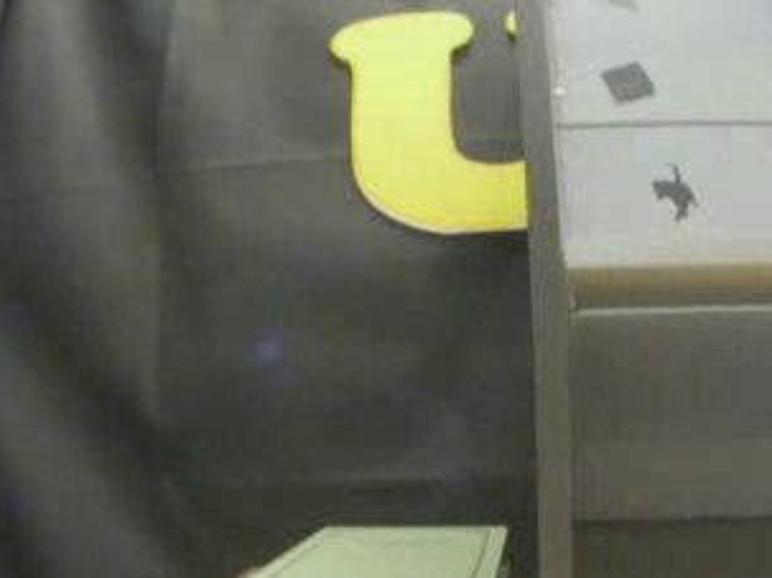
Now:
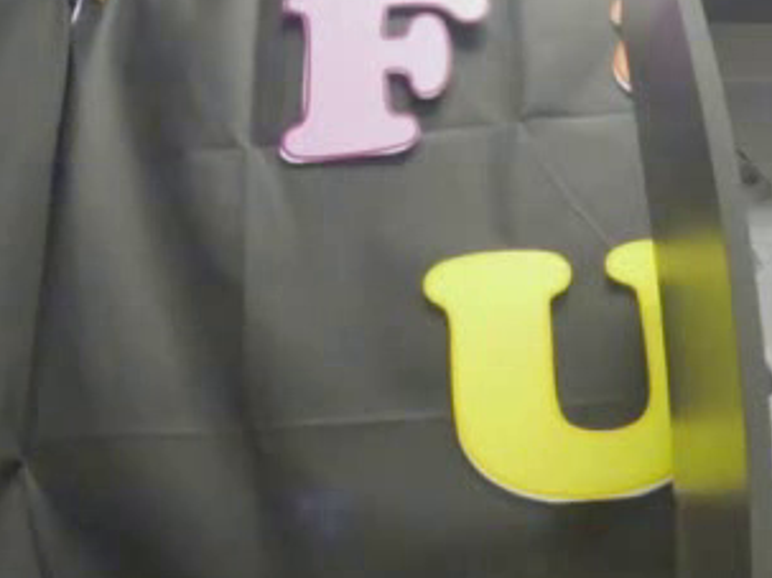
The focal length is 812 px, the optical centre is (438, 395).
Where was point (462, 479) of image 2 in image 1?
[356, 211]
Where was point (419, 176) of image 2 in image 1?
out of view
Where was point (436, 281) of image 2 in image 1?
[344, 40]
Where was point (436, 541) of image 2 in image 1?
[327, 268]
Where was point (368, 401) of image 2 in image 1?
[271, 144]
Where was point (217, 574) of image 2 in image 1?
[123, 327]
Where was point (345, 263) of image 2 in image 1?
[262, 34]
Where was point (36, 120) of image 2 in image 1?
out of view
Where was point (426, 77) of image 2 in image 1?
out of view
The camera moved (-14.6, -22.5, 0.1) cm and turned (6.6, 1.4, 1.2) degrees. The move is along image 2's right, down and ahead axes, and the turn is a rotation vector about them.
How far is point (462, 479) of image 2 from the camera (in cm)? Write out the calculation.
Same point in image 1: (356, 211)
Lens distortion: too large to triangulate
Depth ≈ 91.8 cm
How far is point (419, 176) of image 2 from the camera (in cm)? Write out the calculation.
Same point in image 1: out of view, so can't triangulate
Depth ≈ 99.2 cm
